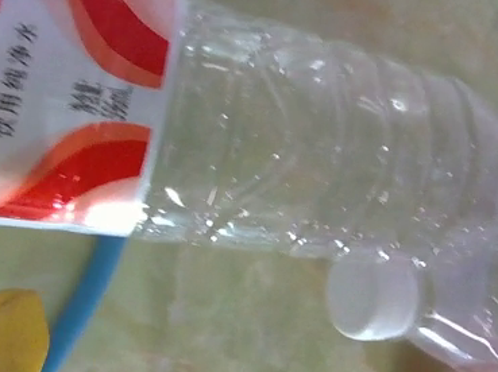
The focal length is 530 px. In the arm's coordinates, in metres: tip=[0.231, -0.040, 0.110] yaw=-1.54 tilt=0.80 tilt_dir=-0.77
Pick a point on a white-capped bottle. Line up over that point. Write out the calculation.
White-capped bottle: at (478, 298)
Where the gripper would land: (226, 252)
Error right in the picture ≈ 0.110 m
Error up in the picture ≈ -0.033 m
Picture right, in the arm's axes = (cos(yaw), sin(yaw)) = (cos(-1.54), sin(-1.54)) = (0.031, -1.000)
Picture up, in the arm's axes = (-sin(yaw), cos(yaw)) = (1.000, 0.031)
Move = error right · picture right + error up · picture up = 0.110 · (0.031, -1.000) + (-0.033) · (1.000, 0.031) = (-0.030, -0.111) m
Target = tip + move = (0.231, -0.040) + (-0.030, -0.111) = (0.201, -0.151) m
Length of the move = √((-0.030)² + (-0.111)²) = 0.115 m
Lined up to begin with (within 0.02 m)? 0.115 ≥ 0.02, so no
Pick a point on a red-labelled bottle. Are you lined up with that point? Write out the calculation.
Red-labelled bottle: at (274, 150)
Where the gripper would land: (226, 252)
Error right in the picture ≈ 0.008 m
Error up in the picture ≈ 0.023 m
Picture right, in the arm's axes = (cos(yaw), sin(yaw)) = (cos(-1.54), sin(-1.54)) = (0.031, -1.000)
Picture up, in the arm's axes = (-sin(yaw), cos(yaw)) = (1.000, 0.031)
Move = error right · picture right + error up · picture up = 0.008 · (0.031, -1.000) + 0.023 · (1.000, 0.031) = (0.023, -0.007) m
Target = tip + move = (0.231, -0.040) + (0.023, -0.007) = (0.254, -0.047) m
Length of the move = √(0.023² + (-0.007)²) = 0.024 m
Lined up (within 0.02 m)? 0.024 ≥ 0.02, so no
